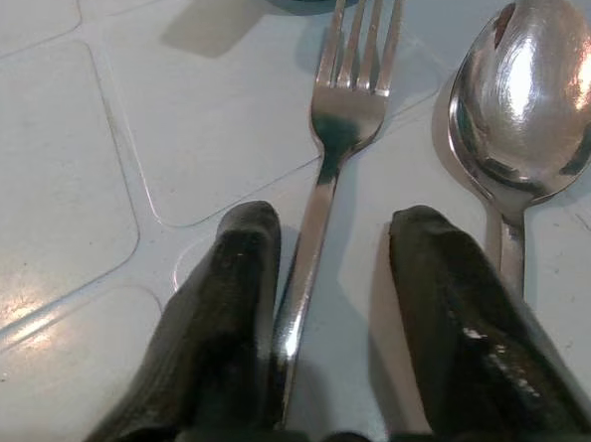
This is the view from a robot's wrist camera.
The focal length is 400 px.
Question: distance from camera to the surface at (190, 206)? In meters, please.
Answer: 0.120

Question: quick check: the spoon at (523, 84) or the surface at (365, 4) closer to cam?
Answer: spoon at (523, 84)

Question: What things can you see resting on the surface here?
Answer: I can see a metal fork, a metal spoon and the edge of a dark teal object at the top.

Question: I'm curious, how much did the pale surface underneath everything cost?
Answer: I can't tell what the surface cost from a photo.

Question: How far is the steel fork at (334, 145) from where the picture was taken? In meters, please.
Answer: 0.121

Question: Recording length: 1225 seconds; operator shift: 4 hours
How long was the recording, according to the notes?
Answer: The recording was 1225 seconds long.

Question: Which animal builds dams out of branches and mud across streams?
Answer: The beaver.

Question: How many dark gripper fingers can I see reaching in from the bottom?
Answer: Two fingers.

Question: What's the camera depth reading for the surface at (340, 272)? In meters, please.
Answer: 0.105

